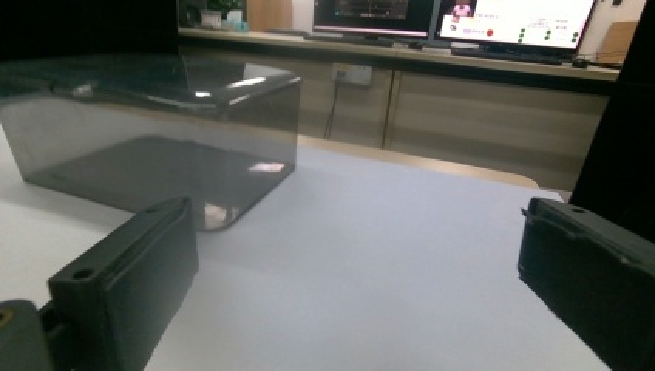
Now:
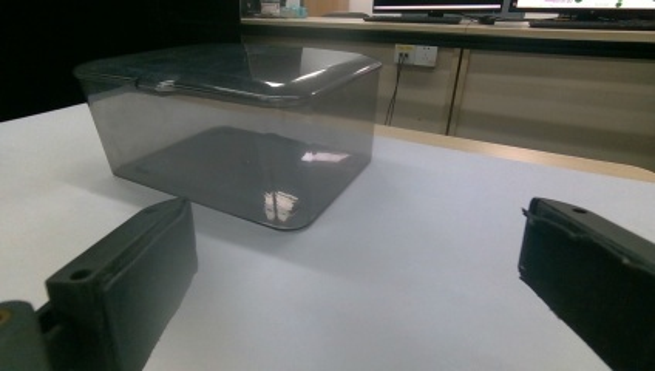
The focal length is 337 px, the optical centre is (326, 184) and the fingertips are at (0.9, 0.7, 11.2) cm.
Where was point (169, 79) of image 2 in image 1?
[87, 84]
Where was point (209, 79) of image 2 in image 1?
[128, 86]
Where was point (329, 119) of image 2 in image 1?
[248, 128]
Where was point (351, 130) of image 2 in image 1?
[272, 139]
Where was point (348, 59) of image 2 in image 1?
[272, 73]
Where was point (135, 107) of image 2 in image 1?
[50, 112]
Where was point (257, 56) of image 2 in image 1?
[186, 67]
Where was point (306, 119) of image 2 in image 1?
[224, 127]
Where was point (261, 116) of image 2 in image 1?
[180, 124]
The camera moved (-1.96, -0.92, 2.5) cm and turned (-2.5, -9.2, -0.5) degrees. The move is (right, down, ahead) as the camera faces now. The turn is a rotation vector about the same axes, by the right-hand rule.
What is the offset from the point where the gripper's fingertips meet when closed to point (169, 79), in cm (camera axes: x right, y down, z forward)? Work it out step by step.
Same point in image 1: (87, 84)
Lens distortion: small
Corrected for the turn = (87, 84) rotated by (2.5, 9.2, 0.5) degrees = (159, 76)
Disparity in x = 159 − 169 = -10 px
Pixels from centre = 159 − 326 = -167 px
Depth = (focal length × move right − pixels from centre × move ahead) ÷ disparity = (337 × (-1.96) − (-167) × 2.5) ÷ (-10) = (-660.52 − (-417.5)) ÷ (-10) = -243.02 ÷ (-10) = 24.3 cm
Right of the camera ≈ -11.4 cm
Down from the camera ≈ -7.7 cm
From the fingertips = (right, down, depth) − fingertips = (-11.4, -7.7, 24.3) − (0.9, 0.7, 11.2) = (-12.3, -8.4, 13.1) cm
Between the fingers? no
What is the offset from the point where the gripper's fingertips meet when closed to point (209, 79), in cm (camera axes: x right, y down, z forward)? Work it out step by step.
Same point in image 1: (128, 86)
Lens distortion: small, but there's too little parallax to triangulate reliably
Estimated depth ≈ 22.8 cm
Right of the camera = (x − centre x) × depth ÷ focal length = (209 − 326) × 22.8 ÷ 337 = -7.9 cm
Down from the camera = (y − centre y) × depth ÷ focal length = (79 − 184) × 22.8 ÷ 337 = -7.1 cm
From the fingertips = (right, down, depth) − fingertips = (-7.9, -7.1, 22.8) − (0.9, 0.7, 11.2) = (-8.8, -7.8, 11.6) cm
Between the fingers? no
